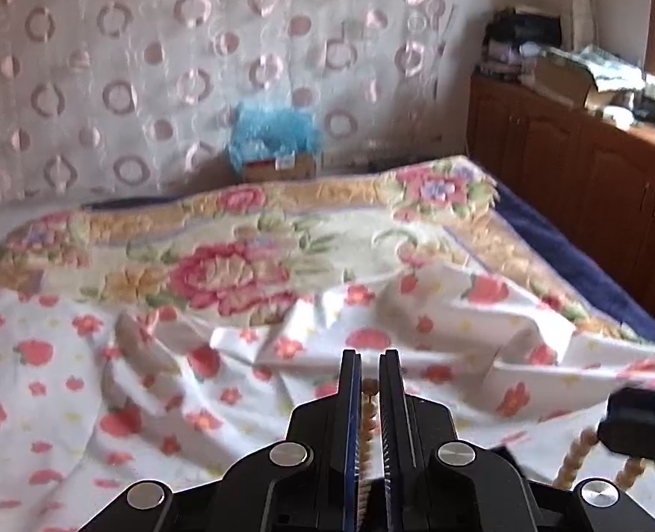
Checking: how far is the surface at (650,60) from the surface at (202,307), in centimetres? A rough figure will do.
~191 cm
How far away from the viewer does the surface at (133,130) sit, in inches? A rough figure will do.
Close to 69 in.
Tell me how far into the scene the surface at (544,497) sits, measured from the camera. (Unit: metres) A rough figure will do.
Depth: 0.07 m.
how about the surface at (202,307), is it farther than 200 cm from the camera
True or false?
False.
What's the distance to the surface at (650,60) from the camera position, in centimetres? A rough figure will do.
I'd estimate 143 cm.
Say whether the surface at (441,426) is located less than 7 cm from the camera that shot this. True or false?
False.
